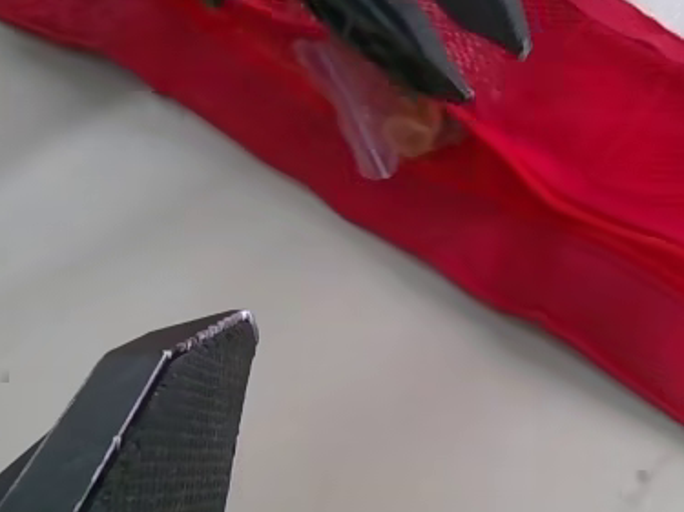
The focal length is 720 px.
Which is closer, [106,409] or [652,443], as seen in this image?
[106,409]

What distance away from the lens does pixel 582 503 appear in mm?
180

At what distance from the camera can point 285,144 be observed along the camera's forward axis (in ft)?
0.849

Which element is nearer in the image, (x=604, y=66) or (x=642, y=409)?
(x=642, y=409)

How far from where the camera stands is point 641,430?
0.634 ft

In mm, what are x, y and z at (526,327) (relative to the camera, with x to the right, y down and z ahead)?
(58, 22, 217)

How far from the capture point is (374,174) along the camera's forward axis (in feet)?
0.819

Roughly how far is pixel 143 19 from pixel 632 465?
254 millimetres

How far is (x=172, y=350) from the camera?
7.9 centimetres

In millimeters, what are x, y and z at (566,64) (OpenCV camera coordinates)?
(90, -78, 280)

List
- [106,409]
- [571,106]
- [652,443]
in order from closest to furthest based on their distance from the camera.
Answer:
1. [106,409]
2. [652,443]
3. [571,106]

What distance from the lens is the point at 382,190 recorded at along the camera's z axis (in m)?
0.247

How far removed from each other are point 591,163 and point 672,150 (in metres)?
0.033

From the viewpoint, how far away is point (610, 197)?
23.3 cm

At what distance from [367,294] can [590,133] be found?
10.5 cm

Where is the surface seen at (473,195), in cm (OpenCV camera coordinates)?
(4.5, -2.1, 24.0)

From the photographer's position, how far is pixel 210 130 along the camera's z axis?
27.4cm

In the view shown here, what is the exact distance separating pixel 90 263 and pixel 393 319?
0.099 meters

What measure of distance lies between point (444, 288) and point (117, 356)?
0.515 ft

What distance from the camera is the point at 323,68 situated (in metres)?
0.254

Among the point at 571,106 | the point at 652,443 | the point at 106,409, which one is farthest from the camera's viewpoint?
the point at 571,106

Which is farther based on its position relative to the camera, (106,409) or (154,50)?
(154,50)

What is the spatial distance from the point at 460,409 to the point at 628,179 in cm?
10.6
